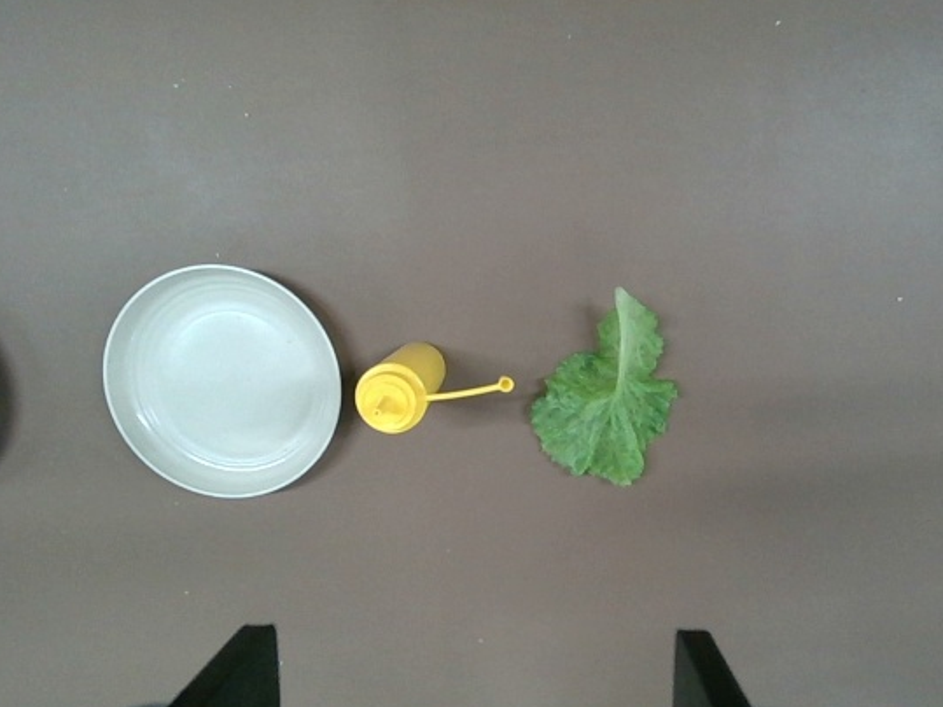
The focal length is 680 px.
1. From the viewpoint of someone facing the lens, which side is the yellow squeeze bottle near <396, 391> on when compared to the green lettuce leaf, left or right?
right
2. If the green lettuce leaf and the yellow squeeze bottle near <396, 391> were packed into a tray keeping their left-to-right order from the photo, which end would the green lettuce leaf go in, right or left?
right
